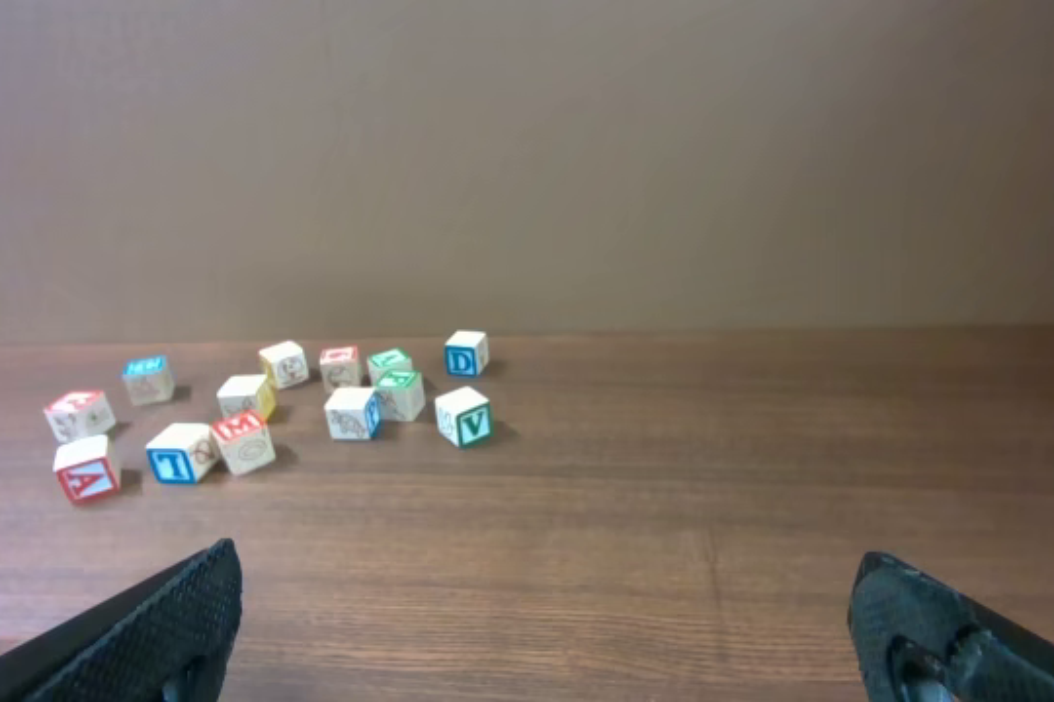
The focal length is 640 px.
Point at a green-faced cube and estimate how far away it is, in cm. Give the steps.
Pixel: (463, 408)
Edges: (455, 390), (473, 444)
Apparent size = √((473 - 455)² + (444 - 390)²) = 57 px
Actual size ≈ 4.1 cm
Depth = focal length · actual size / apparent size = 640 · 4.1 / 57 = 46.0 cm
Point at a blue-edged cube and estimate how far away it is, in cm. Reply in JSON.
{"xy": [467, 357], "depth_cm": 54.9}
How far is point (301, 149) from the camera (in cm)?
57.0
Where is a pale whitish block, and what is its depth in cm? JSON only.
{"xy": [77, 416], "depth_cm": 48.0}
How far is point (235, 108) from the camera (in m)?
0.557
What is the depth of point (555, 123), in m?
0.548
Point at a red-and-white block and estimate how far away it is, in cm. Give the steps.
Pixel: (86, 465)
Edges: (79, 439), (95, 498)
Apparent size = √((95 - 79)² + (498 - 439)²) = 61 px
Actual size ≈ 4.2 cm
Depth = focal length · actual size / apparent size = 640 · 4.2 / 61 = 44.1 cm
